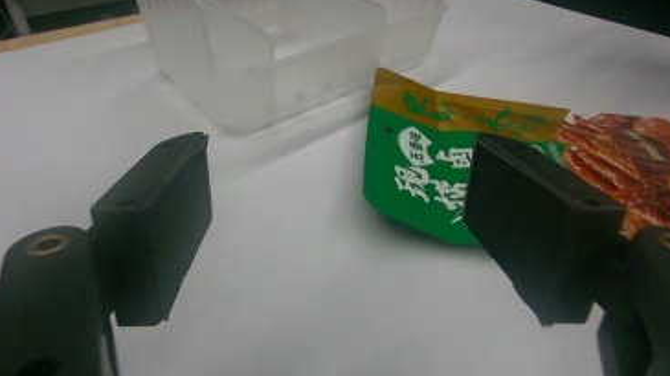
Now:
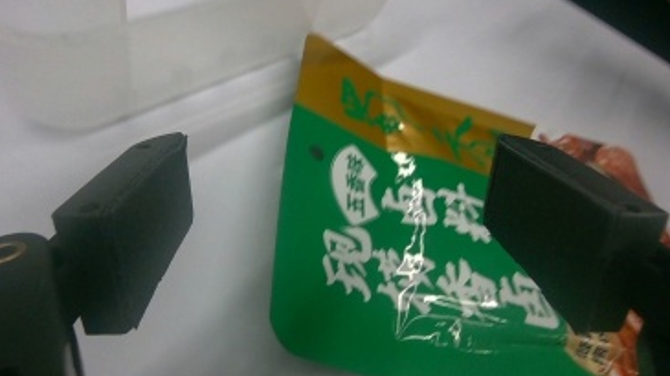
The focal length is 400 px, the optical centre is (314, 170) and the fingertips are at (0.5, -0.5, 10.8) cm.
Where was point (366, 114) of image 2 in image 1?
[423, 111]
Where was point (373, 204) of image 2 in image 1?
[430, 157]
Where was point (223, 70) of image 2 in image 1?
[325, 95]
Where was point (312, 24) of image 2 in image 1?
[379, 63]
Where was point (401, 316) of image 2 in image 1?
[452, 213]
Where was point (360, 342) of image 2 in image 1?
[423, 219]
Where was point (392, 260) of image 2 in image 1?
[444, 185]
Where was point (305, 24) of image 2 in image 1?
[374, 63]
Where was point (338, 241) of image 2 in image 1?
[405, 172]
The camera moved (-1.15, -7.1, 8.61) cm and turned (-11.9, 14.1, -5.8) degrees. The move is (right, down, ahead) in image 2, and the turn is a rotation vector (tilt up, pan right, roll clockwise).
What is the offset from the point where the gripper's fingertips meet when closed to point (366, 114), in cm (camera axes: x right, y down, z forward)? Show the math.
Match in image 1: (423, 111)
Lens distortion: small
Without the rotation = (423, 111) rotated by (11.9, -14.1, 5.8) degrees = (334, 33)
Parallax in y = 33 - 114 = -81 px
Pixels from centre = 33 - 170 = -137 px
Depth = (focal length × move down - pixels from centre × move ahead) / parallax = (400 × (-7.1) - (-137) × 8.61) / (-81) = (-2840 - (-1179.57)) / (-81) = -1660.43 / (-81) = 20.5 cm
Right of the camera = (x - centre x) × depth / focal length = (366 - 314) × 20.5 / 400 = 2.7 cm
Down from the camera = (y - centre y) × depth / focal length = (114 - 170) × 20.5 / 400 = -2.9 cm
Offset = (right, down, depth) - fingertips = (2.7, -2.9, 20.5) - (0.5, -0.5, 10.8) = (2.2, -2.4, 9.7) cm
Between the fingers? no
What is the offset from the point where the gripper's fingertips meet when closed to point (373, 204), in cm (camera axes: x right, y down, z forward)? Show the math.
Match in image 1: (430, 157)
Lens distortion: small
Without the rotation = (430, 157) rotated by (11.9, -14.1, 5.8) degrees = (335, 81)
Parallax in y = 81 - 204 = -123 px
Pixels from centre = 81 - 170 = -89 px
Depth = (focal length × move down - pixels from centre × move ahead) / parallax = (400 × (-7.1) - (-89) × 8.61) / (-123) = (-2840 - (-766.29)) / (-123) = -2073.71 / (-123) = 16.9 cm
Right of the camera = (x - centre x) × depth / focal length = (373 - 314) × 16.9 / 400 = 2.5 cm
Down from the camera = (y - centre y) × depth / focal length = (204 - 170) × 16.9 / 400 = 1.4 cm
Offset = (right, down, depth) - fingertips = (2.5, 1.4, 16.9) - (0.5, -0.5, 10.8) = (2.0, 1.9, 6.1) cm
Between the fingers? no
